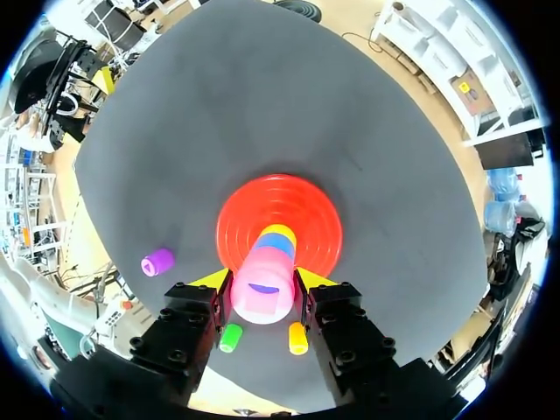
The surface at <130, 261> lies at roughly 0.294 meters from the camera.
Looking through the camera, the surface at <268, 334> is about 0.262 meters away.
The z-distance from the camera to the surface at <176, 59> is 0.258 meters.
